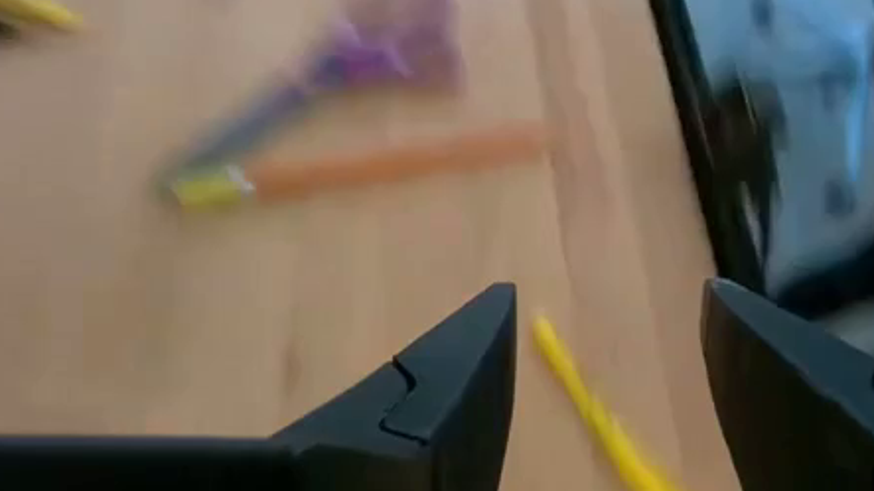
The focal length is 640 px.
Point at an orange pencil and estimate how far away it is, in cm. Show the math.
Position in the image: (229, 186)
Endpoints: (173, 195), (548, 140)
Apparent size = √((548 − 173)² + (195 − 140)²) = 379 px
Physical size ≈ 20.0 cm
Depth = focal length × physical size ÷ apparent size = 640 × 20.0 ÷ 379 = 33.8 cm
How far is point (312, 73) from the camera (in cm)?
34.9
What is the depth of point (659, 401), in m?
0.329
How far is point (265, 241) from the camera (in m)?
0.307
